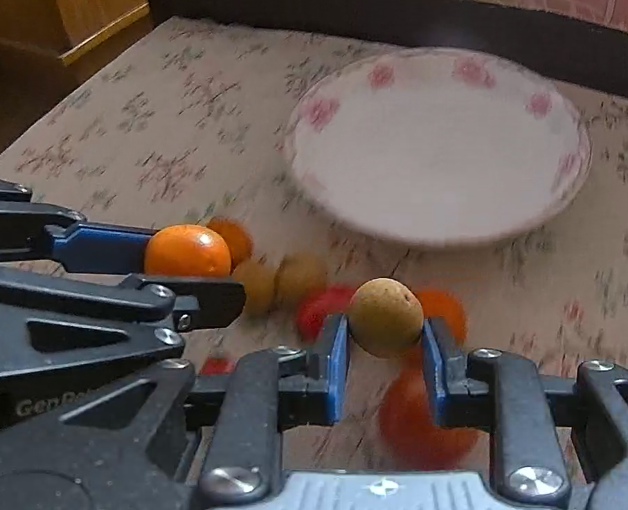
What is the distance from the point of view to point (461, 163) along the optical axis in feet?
1.01

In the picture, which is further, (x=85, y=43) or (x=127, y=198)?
(x=85, y=43)

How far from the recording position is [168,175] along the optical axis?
0.34 metres

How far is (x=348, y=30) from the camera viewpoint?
42.1cm

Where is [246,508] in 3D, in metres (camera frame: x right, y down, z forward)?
(-0.009, 0.030, 0.056)

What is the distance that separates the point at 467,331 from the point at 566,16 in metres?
0.25

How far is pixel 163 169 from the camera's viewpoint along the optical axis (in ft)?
1.14

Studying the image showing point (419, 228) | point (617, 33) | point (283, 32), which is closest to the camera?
point (419, 228)

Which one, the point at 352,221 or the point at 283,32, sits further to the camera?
the point at 283,32

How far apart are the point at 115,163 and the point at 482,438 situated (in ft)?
0.99

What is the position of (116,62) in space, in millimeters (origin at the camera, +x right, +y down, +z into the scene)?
(-197, -180, 452)

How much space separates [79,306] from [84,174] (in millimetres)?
272

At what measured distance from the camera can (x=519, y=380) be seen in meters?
0.09

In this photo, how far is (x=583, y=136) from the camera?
267mm

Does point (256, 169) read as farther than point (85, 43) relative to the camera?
No

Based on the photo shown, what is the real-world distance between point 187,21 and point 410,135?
0.990 feet

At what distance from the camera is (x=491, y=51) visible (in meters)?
0.37

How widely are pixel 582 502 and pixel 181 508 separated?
0.05 metres

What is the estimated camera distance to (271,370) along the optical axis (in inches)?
3.80

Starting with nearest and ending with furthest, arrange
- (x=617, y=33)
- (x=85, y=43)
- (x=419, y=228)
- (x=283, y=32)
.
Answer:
(x=419, y=228) → (x=617, y=33) → (x=283, y=32) → (x=85, y=43)

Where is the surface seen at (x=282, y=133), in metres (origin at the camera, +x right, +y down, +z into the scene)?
(-0.023, -0.084, 0.356)

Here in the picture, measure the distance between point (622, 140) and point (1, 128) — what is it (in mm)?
1051

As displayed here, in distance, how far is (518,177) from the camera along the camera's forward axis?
28.8 cm
